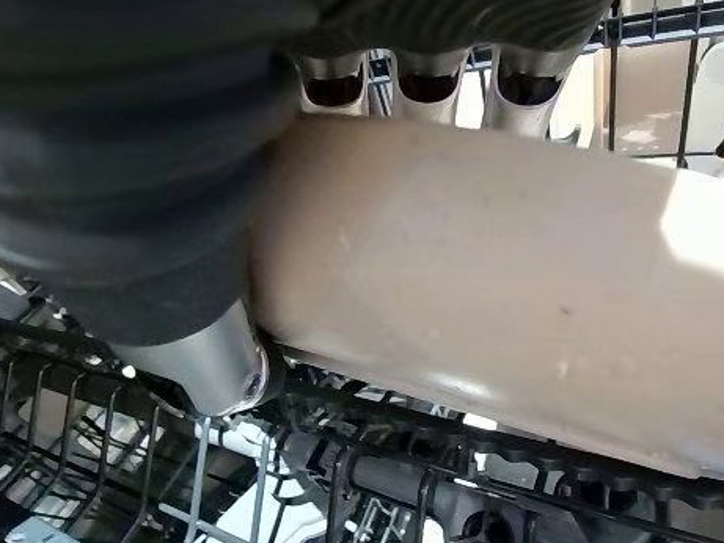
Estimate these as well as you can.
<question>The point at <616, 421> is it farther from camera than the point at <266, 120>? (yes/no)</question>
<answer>Yes</answer>
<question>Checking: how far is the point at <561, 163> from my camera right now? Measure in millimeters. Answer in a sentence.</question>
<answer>The point at <561, 163> lies at roughly 97 millimetres from the camera.</answer>
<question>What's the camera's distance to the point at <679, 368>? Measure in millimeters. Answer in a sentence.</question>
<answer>From the viewpoint of this photo, the point at <679, 368> is 88 millimetres away.</answer>
